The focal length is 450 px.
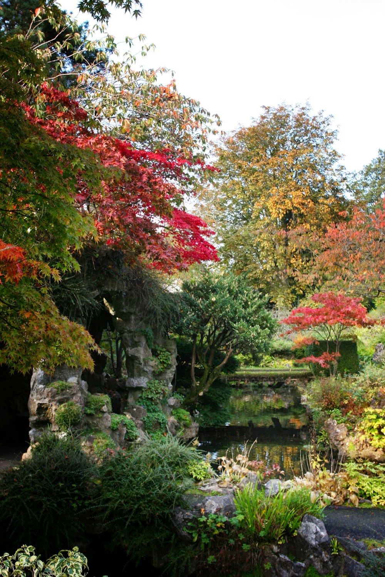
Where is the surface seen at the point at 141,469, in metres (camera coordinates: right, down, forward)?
(-0.63, 2.27, 5.60)

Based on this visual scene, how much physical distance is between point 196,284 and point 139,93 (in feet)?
15.1

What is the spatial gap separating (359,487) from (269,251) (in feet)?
53.5

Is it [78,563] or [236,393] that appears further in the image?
[236,393]

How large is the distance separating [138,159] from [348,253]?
717cm

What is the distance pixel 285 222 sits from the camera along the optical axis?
23500mm

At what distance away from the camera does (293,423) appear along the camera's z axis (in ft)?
41.4

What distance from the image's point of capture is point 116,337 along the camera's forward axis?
12.1 meters

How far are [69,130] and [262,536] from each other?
6117mm

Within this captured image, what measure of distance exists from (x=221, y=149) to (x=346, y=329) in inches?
311

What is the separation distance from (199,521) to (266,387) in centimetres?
1146

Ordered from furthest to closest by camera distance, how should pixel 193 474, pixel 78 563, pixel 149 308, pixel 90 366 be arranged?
pixel 149 308, pixel 193 474, pixel 90 366, pixel 78 563

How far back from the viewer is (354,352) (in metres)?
13.3

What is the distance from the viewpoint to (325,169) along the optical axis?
22531 mm

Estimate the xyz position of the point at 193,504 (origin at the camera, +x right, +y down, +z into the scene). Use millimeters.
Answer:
(16, 2589, 5367)

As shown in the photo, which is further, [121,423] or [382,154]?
[382,154]

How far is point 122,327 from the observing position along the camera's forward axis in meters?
9.41

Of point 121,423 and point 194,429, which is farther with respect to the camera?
point 194,429

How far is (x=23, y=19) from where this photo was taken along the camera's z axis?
440 inches

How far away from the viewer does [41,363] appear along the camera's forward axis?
495 cm

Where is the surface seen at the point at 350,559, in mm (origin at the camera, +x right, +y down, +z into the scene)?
(1596, 2740, 4520)

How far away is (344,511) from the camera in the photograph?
5.91 metres

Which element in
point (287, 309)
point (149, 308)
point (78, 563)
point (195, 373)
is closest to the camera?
point (78, 563)
